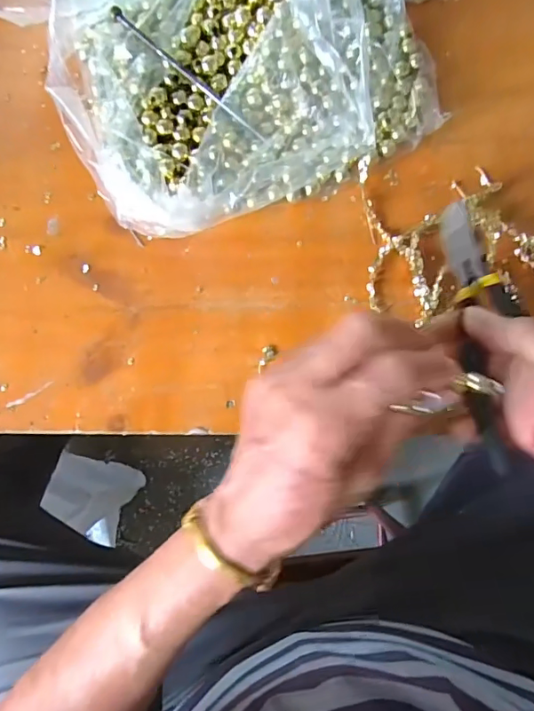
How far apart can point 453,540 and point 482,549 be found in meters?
0.028

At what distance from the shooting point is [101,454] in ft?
3.035

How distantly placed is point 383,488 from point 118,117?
733mm

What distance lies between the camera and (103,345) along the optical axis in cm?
36.0

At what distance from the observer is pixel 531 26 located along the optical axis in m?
0.383

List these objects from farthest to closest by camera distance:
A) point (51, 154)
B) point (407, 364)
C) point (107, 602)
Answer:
point (51, 154) > point (107, 602) > point (407, 364)

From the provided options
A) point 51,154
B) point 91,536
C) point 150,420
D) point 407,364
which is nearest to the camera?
point 407,364

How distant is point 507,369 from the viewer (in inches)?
11.25

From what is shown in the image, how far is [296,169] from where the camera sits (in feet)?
1.190

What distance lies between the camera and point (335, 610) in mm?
424

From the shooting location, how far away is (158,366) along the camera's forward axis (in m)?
0.356

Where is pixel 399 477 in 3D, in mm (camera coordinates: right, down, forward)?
(232, 215, 876)

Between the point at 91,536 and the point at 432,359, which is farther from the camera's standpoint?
the point at 91,536

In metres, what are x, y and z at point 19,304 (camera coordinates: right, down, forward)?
(-0.182, -0.037, 0.368)

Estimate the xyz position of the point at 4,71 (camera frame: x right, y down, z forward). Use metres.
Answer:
(-0.209, -0.226, 0.398)

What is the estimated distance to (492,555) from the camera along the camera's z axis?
0.430 m

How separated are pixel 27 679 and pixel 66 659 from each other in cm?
2.7

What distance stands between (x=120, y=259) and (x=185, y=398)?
116mm

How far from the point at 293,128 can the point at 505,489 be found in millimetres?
356

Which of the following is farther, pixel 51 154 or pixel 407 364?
pixel 51 154

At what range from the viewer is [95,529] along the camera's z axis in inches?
30.31

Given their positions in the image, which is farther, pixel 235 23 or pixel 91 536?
pixel 91 536

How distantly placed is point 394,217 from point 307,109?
0.101m
